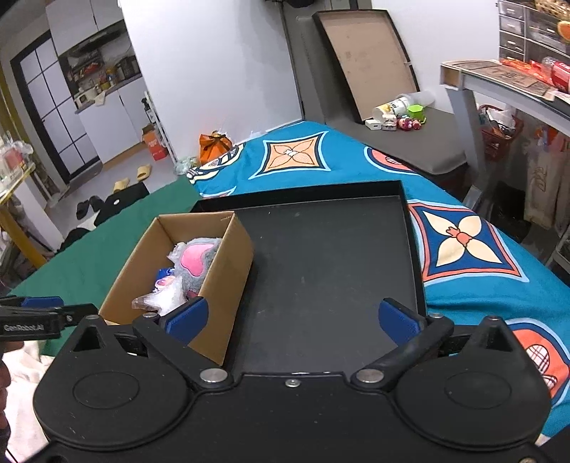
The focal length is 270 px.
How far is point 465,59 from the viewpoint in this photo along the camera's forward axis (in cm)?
57.2

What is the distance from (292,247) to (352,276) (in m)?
0.11

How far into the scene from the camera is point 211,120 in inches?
56.18

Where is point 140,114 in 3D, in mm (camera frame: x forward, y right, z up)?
(2045, -1453, 1146)

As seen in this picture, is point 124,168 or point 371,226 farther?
point 124,168

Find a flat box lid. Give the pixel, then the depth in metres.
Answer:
(367, 60), 0.729 metres

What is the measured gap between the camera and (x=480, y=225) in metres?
0.35

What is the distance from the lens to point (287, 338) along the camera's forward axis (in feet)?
1.01

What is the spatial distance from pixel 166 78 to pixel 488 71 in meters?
1.46

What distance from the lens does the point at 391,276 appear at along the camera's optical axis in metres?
0.34

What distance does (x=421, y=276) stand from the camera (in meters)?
0.29

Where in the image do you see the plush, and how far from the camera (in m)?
(196, 261), 0.325 m

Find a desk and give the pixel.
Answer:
(499, 82)

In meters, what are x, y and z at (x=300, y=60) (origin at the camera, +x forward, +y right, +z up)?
(1.381, 0.046, 1.067)

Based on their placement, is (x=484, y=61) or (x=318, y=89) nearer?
(x=484, y=61)

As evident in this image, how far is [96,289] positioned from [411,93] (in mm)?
1135

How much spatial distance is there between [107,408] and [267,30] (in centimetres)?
175.0

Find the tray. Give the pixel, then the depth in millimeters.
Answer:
(320, 267), 374 millimeters

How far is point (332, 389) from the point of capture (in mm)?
52

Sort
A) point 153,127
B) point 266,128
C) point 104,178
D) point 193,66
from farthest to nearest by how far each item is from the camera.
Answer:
point 104,178 → point 153,127 → point 266,128 → point 193,66

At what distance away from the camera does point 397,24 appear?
699 mm
